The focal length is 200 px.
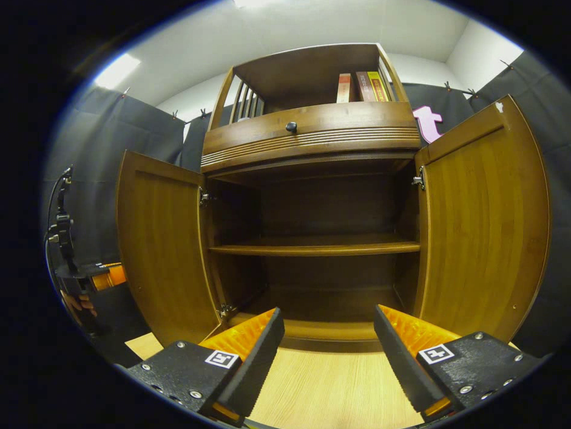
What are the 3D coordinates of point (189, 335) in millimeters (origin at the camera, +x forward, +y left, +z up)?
(373, 276, -351)

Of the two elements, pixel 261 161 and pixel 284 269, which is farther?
pixel 284 269

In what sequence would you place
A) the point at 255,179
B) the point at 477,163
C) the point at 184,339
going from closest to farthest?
the point at 477,163 → the point at 184,339 → the point at 255,179

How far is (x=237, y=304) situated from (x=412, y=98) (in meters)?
1.433

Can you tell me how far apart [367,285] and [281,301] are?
0.377 metres

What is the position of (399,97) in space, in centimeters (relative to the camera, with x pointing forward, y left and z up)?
(37.2, -28.9, 37.2)

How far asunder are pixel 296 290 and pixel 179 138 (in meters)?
1.450

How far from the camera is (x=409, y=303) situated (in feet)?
1.382

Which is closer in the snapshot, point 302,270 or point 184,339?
point 184,339

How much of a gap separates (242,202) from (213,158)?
0.264 m

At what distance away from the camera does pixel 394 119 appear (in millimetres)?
348

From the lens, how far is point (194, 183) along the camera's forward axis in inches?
19.73

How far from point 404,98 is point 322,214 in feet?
1.911

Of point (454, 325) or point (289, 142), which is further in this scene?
point (289, 142)

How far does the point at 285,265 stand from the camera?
0.866m

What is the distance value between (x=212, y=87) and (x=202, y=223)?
5.114ft

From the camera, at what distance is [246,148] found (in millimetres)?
476

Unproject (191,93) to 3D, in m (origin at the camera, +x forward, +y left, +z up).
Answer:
(1.358, 0.978, 1.287)

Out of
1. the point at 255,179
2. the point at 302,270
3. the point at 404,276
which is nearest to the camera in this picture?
the point at 404,276

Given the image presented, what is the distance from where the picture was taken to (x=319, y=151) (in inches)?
16.07

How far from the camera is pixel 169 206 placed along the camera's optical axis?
16.53 inches

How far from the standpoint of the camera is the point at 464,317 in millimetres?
153

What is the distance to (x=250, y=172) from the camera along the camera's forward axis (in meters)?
0.521
